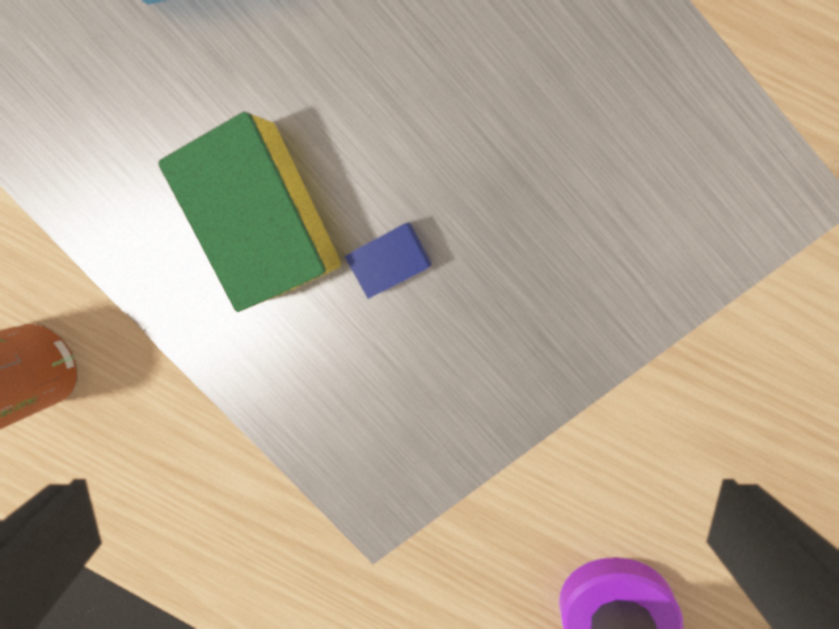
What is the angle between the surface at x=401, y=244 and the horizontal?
Around 0°
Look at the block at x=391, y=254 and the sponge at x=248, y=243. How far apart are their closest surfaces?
Around 10mm
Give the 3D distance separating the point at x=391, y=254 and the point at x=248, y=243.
Around 97mm
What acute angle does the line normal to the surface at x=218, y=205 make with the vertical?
Around 0°
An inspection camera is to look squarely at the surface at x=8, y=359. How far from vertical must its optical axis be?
Around 90°
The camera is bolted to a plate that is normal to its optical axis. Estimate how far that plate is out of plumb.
Around 75°
